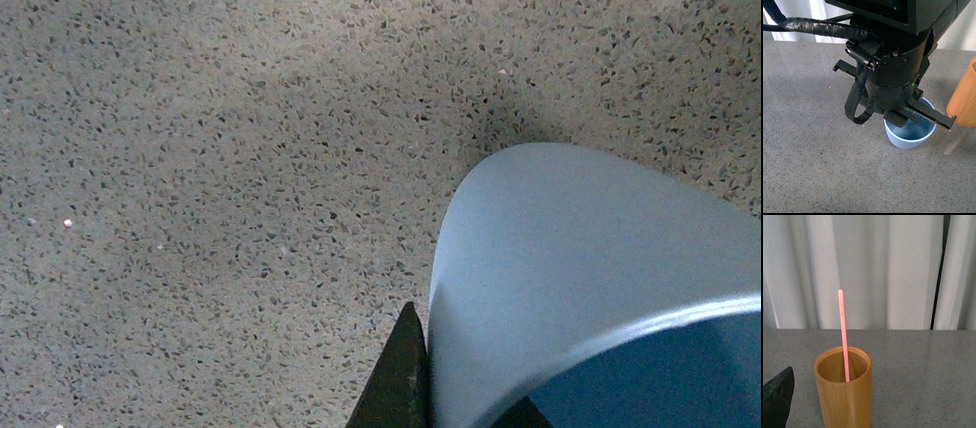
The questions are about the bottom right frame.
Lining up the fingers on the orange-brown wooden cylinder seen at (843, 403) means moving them 3.8 cm to the left and 18.2 cm down.
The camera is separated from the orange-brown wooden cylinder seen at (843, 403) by 31.2 cm.
